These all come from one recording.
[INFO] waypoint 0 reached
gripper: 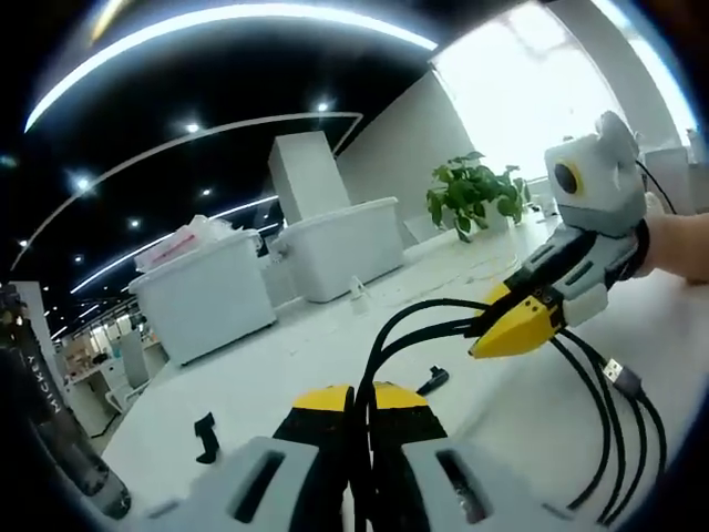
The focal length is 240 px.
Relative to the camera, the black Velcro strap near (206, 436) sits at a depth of 176mm.
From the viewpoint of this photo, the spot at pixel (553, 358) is 134mm away.
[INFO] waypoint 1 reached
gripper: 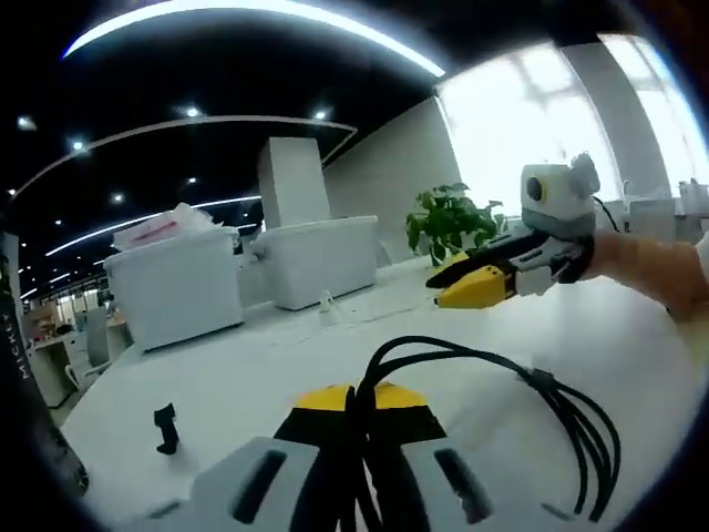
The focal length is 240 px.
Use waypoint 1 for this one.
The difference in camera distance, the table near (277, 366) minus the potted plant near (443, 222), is -486mm.
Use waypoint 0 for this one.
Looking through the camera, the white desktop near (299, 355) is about 362mm away.
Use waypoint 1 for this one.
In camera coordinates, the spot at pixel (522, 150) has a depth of 1725mm.
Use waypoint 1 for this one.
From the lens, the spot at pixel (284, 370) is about 295mm away.
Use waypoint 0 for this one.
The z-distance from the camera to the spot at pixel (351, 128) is 3474mm.
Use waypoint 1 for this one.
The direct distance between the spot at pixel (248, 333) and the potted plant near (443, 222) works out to 721mm.
